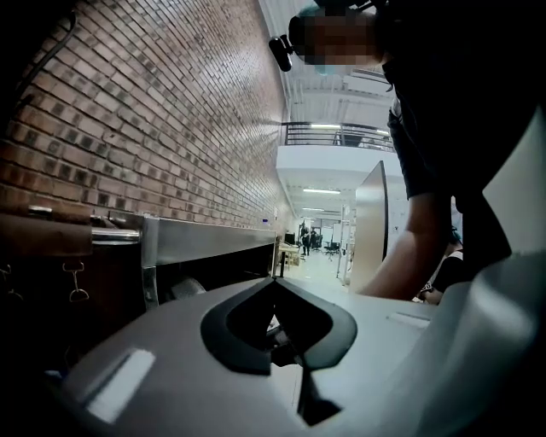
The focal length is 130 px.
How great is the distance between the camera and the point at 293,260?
4021mm

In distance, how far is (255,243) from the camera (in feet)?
1.78

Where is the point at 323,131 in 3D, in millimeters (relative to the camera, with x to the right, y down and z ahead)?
(1354, -2277, 2914)

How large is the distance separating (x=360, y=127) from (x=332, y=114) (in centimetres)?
155.7

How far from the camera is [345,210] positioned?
3.17 m

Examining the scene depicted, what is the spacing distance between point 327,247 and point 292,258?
1.64 m

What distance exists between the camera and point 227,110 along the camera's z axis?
92.4 cm

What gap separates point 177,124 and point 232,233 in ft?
2.38

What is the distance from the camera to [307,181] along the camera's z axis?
3422 millimetres

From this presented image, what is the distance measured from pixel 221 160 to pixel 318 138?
296.6 centimetres

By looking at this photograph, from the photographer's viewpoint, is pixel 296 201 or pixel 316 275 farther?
pixel 296 201

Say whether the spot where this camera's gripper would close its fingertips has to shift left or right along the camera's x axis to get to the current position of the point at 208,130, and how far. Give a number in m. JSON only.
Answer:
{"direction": "left", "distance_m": 0.473}

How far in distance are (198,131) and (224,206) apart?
0.64 metres

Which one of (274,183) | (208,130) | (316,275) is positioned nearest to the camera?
(208,130)

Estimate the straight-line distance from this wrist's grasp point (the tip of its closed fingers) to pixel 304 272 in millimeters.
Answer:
3687

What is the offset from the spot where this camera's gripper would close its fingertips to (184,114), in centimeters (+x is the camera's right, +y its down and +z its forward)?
(-52.9, -66.7, 44.5)

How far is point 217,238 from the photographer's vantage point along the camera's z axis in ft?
1.01

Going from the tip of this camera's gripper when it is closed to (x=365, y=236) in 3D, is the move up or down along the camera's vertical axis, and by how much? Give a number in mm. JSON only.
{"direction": "down", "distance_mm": 171}

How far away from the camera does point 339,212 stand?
487.2cm

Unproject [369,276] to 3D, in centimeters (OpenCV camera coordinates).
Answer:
(97.1, 58.4, 104.5)

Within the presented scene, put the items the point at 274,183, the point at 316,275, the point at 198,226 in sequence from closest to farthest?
the point at 198,226, the point at 274,183, the point at 316,275

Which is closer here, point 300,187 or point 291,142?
point 291,142

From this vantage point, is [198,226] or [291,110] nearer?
[198,226]

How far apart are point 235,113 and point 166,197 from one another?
3.445 feet

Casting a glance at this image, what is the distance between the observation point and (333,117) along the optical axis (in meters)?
3.65

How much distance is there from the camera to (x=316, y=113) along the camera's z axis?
3659mm

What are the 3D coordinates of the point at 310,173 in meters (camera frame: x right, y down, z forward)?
(0.895, -1.053, 2.919)
